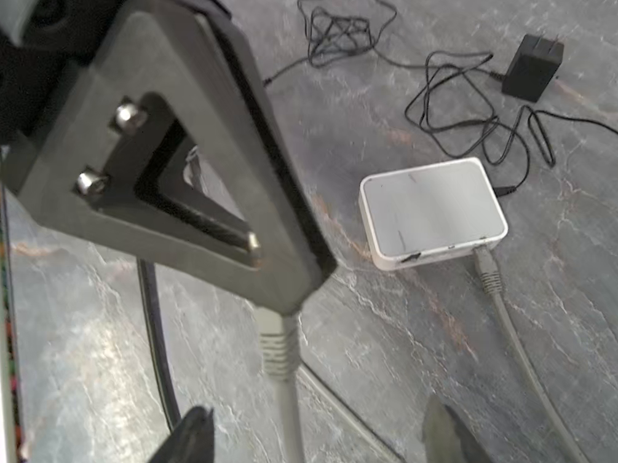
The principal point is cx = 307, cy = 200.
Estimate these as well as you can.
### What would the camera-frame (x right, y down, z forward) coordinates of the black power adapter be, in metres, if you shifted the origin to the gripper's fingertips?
(0.192, -0.157, 0.277)

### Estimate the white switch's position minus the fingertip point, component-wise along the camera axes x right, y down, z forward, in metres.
(0.091, -0.039, 0.229)

